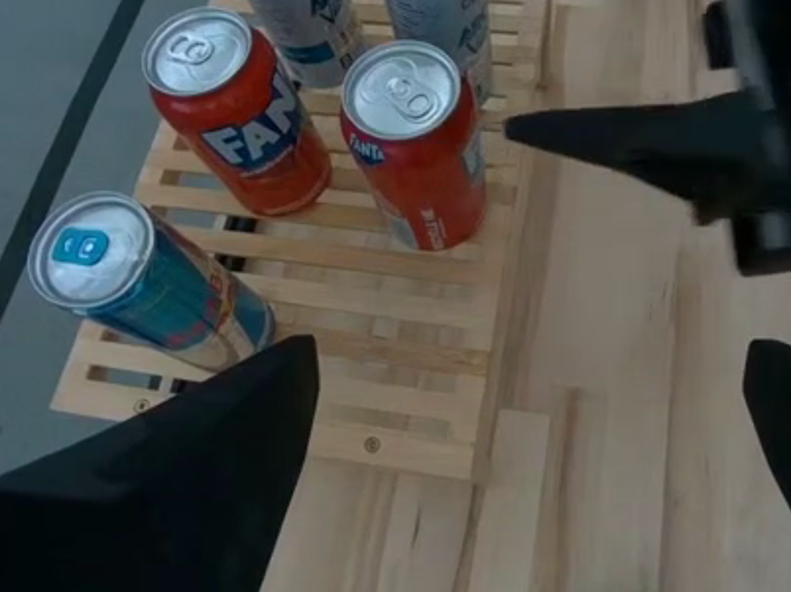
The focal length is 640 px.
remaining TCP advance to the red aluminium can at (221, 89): 21.1cm
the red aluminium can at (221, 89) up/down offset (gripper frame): 3.1cm up
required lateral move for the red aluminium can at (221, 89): Left
